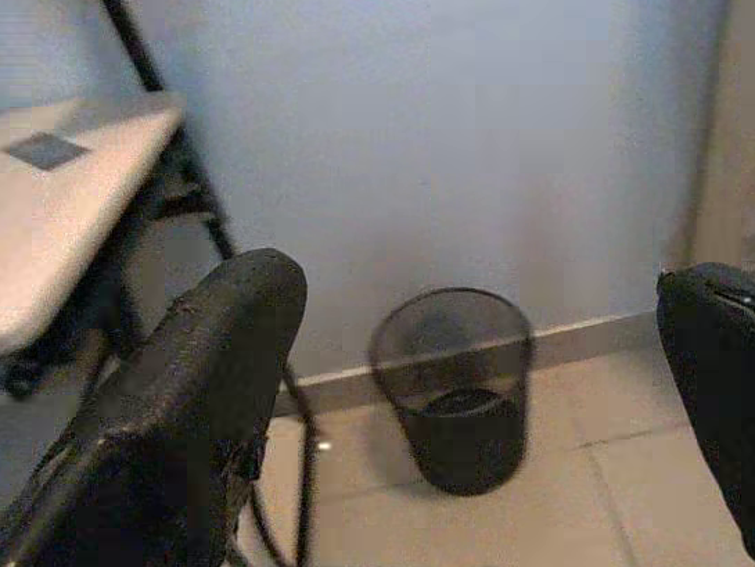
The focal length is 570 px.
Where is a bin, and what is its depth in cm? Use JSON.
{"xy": [450, 384], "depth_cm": 102.5}
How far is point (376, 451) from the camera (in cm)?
98.6
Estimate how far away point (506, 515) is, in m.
0.87
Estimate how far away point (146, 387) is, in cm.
6.1
